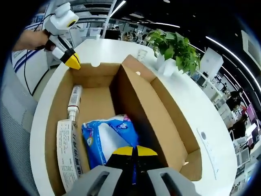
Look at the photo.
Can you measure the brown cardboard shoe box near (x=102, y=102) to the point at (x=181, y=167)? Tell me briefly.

roughly 9.7 in

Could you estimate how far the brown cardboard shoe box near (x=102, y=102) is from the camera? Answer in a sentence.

I'd estimate 9.0 in.

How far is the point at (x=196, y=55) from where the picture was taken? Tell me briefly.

Roughly 13.9 in from the viewpoint.

